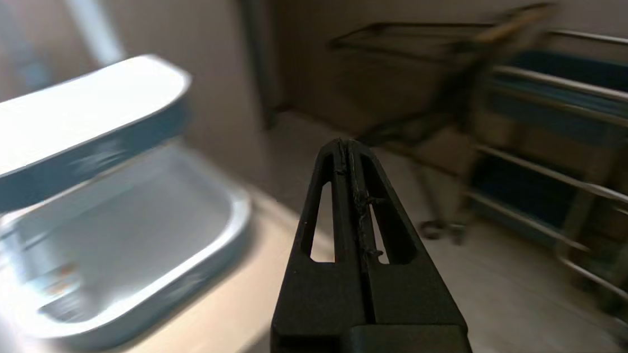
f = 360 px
The difference in camera distance, pixel column 278, row 34 minus pixel column 173, row 283, is 1.81 m.
The camera's distance to pixel column 319, row 86 comes out to 2.37 m.
Seen from the camera, pixel column 277, row 94 lies at a depth of 2.68 m.
A string stretched from pixel column 297, row 101 to pixel column 173, row 283 would measure 2.20 m.
From the camera's viewpoint, the farther of pixel column 297, row 101 and pixel column 403, row 170 is pixel column 297, row 101.
In camera coordinates, pixel column 241, row 115 has a depth of 1.17 m.
The distance separating pixel column 278, row 34 and pixel column 319, row 86 is roughly 0.42 m.
